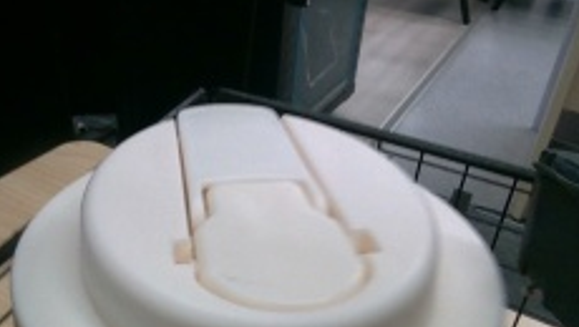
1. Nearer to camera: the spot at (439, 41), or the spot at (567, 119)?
spot at (567, 119)
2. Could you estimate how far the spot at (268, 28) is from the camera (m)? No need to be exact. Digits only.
1.3
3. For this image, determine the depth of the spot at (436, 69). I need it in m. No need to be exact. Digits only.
2.4
